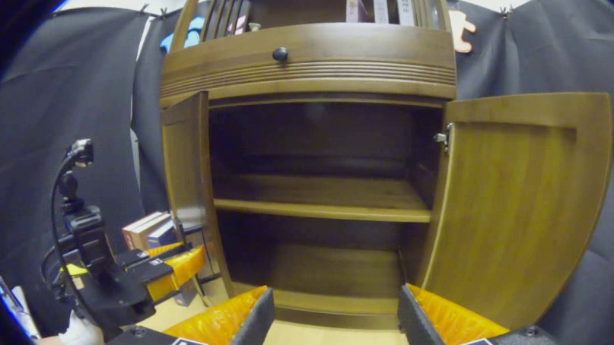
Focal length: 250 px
In camera coordinates, pixel (x=370, y=20) has a depth of 57 centimetres.
Of pixel (x=415, y=179) and pixel (x=430, y=43), the camera is closer to pixel (x=430, y=43).
The distance from the camera to pixel (x=341, y=14) is 69 centimetres.
In the comparison between pixel (x=165, y=343) and pixel (x=285, y=82), the closer to the camera is pixel (x=165, y=343).
Measured from the camera, pixel (x=148, y=147) is 96 centimetres away.
